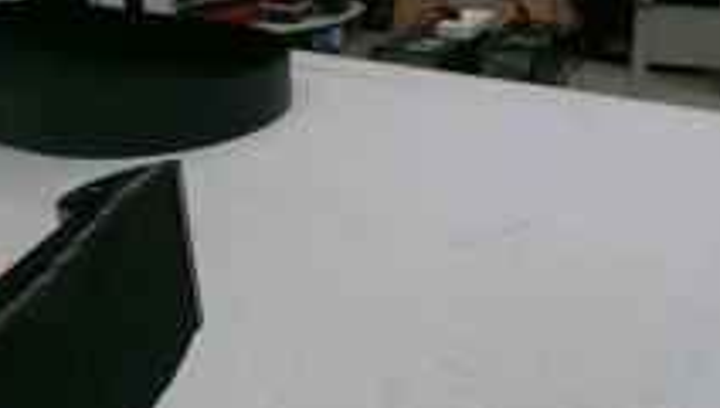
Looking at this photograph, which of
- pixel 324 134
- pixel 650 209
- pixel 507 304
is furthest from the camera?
pixel 324 134

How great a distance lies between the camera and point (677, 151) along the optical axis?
0.342m

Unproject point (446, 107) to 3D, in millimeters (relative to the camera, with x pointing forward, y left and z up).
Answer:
(410, -49, 54)

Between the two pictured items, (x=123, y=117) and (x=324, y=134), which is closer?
(x=123, y=117)

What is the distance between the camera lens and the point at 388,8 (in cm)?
313.5

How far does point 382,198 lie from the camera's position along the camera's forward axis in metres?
0.308

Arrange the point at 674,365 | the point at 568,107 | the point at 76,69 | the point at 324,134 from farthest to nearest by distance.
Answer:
the point at 76,69, the point at 568,107, the point at 324,134, the point at 674,365

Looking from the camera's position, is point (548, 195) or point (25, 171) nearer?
point (548, 195)

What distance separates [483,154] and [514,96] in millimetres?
92

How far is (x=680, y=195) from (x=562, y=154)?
63 millimetres

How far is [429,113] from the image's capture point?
402mm

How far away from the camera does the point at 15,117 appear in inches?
14.28

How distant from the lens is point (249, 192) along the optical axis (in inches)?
12.59

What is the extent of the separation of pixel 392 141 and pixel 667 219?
14.0cm

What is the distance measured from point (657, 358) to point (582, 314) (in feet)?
0.092

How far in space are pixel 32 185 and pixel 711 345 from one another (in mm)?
275

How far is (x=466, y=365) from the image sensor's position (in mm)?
210

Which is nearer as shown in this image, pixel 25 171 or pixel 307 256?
pixel 307 256

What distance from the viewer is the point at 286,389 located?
205 millimetres

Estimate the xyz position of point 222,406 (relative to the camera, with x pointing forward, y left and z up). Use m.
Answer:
(0.202, 0.035, -0.052)

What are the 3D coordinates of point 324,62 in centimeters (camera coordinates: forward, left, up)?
(50.2, 2.2, 9.6)

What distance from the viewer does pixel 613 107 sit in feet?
1.323

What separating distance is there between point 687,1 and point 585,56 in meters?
0.451
